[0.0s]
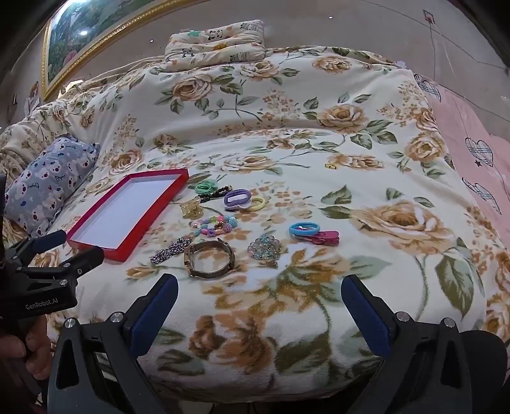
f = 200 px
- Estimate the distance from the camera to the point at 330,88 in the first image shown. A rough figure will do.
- The point at 330,88 in the first image shown has a depth from the camera of 59 centimeters.
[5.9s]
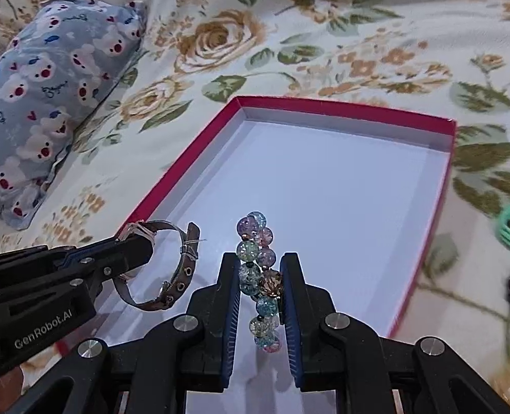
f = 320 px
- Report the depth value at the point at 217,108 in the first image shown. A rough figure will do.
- The point at 217,108 in the first image shown sits 63 centimeters from the camera.
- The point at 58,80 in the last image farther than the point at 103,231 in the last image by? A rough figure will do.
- The extra depth of the point at 58,80 in the last image over the point at 103,231 in the last image is 15 centimeters.
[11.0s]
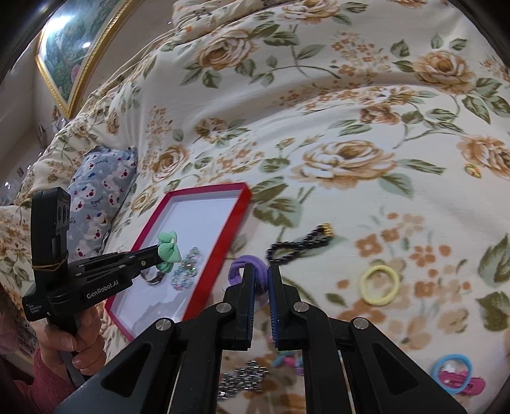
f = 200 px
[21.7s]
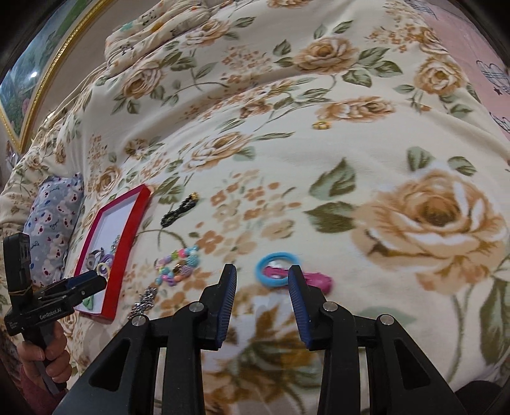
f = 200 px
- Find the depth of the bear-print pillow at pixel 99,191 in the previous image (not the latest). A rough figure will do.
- The bear-print pillow at pixel 99,191 in the previous image (not the latest) sits 56 centimeters from the camera.
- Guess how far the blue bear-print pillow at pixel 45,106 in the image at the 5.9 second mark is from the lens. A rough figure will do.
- The camera sees the blue bear-print pillow at pixel 45,106 in the image at the 5.9 second mark at a depth of 48 centimeters.
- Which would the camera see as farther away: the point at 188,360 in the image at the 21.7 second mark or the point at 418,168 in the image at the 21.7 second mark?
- Between the point at 418,168 in the image at the 21.7 second mark and the point at 188,360 in the image at the 21.7 second mark, the one that lies farther from the camera is the point at 418,168 in the image at the 21.7 second mark.
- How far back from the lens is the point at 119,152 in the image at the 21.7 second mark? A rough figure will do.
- The camera is separated from the point at 119,152 in the image at the 21.7 second mark by 56 centimeters.
